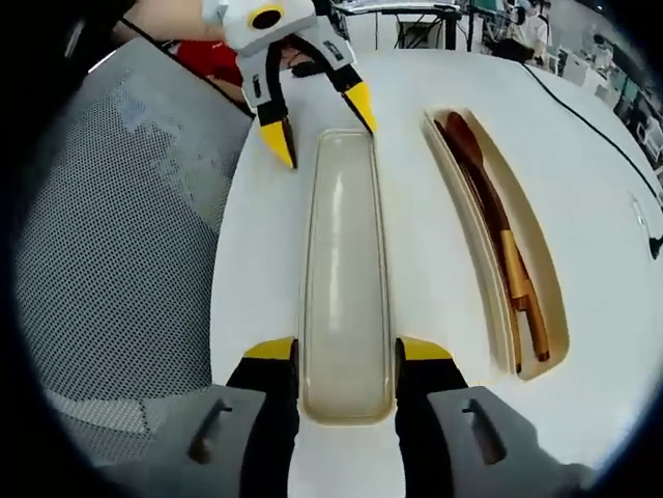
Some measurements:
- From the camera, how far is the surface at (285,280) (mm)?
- 156 millimeters.
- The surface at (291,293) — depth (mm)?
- 151 millimeters.
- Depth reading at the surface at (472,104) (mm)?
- 203 millimeters.
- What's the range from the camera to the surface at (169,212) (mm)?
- 165 millimeters.
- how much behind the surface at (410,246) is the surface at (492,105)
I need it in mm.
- 52 millimeters.
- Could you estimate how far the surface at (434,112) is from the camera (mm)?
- 180 millimeters.
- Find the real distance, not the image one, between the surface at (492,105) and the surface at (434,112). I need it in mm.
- 122 millimeters.
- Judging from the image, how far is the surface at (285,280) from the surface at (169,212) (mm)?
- 141 millimeters.
